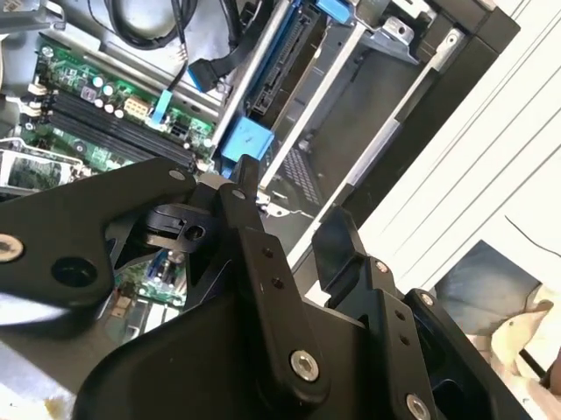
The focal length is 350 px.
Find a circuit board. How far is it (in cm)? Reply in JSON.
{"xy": [63, 70], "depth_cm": 29.7}
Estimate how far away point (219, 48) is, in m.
0.31
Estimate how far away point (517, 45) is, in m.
0.34
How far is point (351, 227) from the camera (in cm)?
13.9
